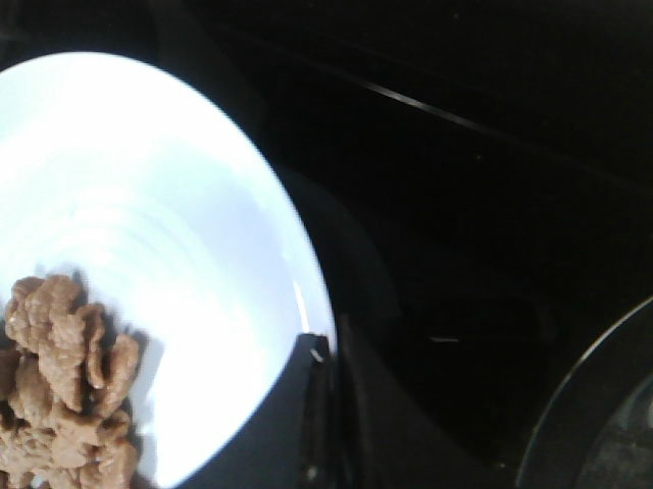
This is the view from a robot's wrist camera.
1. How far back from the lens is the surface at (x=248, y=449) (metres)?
Somewhere near 0.070 m.
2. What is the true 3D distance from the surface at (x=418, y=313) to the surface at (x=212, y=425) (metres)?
I get 0.071 m.
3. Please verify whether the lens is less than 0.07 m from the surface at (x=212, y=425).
No
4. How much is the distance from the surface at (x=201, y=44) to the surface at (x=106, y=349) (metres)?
0.123 m
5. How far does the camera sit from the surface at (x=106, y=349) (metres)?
I'd say 0.154 m.
